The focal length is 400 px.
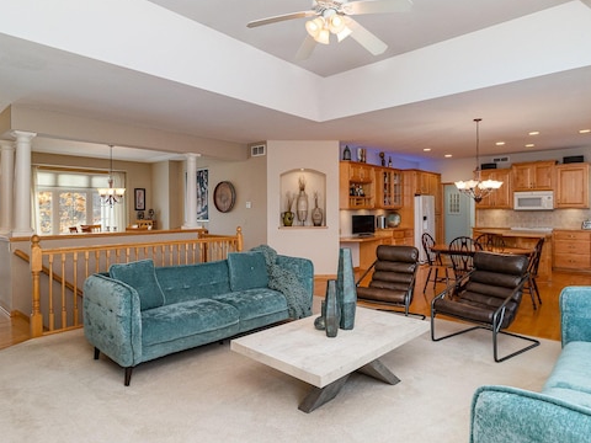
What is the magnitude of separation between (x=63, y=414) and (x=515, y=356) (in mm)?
3657

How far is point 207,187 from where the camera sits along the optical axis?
882cm

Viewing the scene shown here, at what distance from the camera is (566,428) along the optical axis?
3.53ft

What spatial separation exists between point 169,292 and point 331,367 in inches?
81.0

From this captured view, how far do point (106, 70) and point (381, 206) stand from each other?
6.25 meters

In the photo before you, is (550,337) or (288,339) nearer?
(288,339)

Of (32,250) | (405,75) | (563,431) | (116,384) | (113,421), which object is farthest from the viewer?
(405,75)

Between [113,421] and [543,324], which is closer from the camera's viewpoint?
[113,421]

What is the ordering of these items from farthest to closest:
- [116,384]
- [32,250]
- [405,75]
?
[405,75] → [32,250] → [116,384]

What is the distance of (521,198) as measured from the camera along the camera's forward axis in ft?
29.1

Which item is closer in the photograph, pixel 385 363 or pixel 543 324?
pixel 385 363

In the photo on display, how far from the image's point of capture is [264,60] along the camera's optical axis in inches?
182

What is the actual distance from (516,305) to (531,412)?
126 inches

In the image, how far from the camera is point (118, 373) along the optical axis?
3221mm

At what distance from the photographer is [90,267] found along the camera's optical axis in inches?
211

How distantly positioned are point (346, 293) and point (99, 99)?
3608 mm

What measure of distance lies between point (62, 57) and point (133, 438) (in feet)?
9.84

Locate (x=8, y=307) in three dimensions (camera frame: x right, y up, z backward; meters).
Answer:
(-3.67, -1.09, -4.99)

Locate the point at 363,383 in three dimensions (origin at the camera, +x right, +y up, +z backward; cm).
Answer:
(52, -124, -307)

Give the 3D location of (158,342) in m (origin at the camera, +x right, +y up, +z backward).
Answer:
(-1.11, -0.98, -3.20)

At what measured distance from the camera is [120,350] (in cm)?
304

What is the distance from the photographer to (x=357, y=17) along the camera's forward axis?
12.4 ft

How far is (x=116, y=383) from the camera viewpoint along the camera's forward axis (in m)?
3.05
